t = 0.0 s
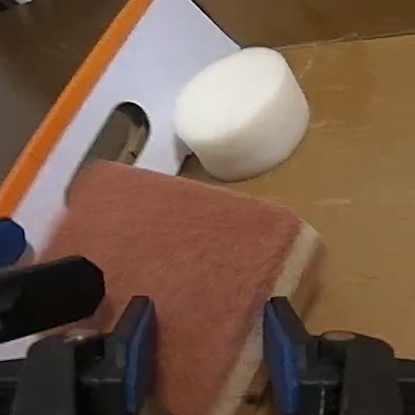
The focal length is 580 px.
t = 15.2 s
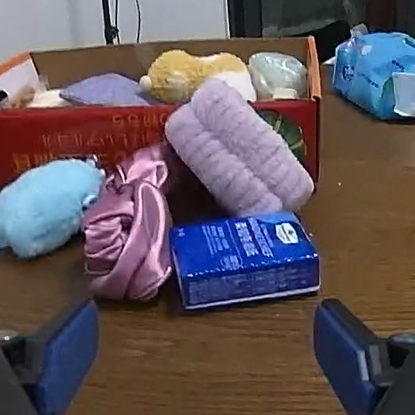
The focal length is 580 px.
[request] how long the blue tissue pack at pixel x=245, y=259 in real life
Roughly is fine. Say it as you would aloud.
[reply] Seven centimetres.
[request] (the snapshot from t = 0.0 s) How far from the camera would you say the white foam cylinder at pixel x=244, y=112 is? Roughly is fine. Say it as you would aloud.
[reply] Twenty-four centimetres.
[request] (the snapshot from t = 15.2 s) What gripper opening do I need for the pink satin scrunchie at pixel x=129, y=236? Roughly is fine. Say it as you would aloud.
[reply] Five centimetres.
